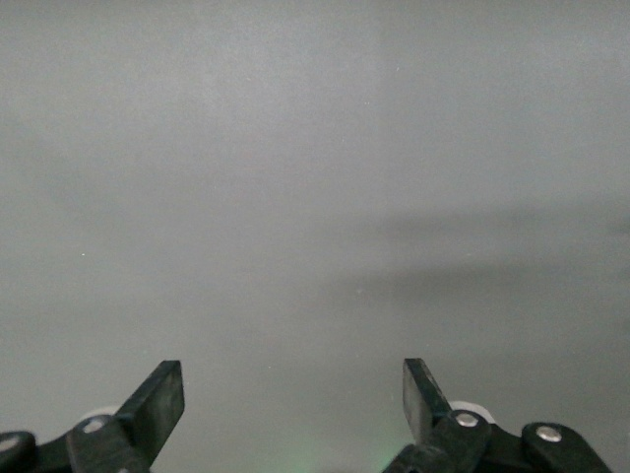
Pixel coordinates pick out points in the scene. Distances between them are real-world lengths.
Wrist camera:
Q1. From the spot at (258, 259), how far is the spot at (614, 323)?
A1. 50.6 centimeters or so.

Q2. Of the spot at (97, 393) and the spot at (159, 171), which one is farther from the camera?
A2. The spot at (97, 393) is further away.

Q3. What depth does the camera see the spot at (315, 262) at?
A3. 52.7 centimeters, roughly.

Q4. Judge whether the spot at (258, 259) lies more than 30 centimeters away from the camera. Reply YES or NO.
A4. YES.

Q5. For this image, determine the depth of the spot at (614, 323).
A5. Looks like 52.9 centimeters.

Q6. What is the distance between the camera and the spot at (349, 62)?
A6. Estimated at 45.6 centimeters.

Q7. Let me know the depth of the spot at (596, 75).
A7. Roughly 44.6 centimeters.

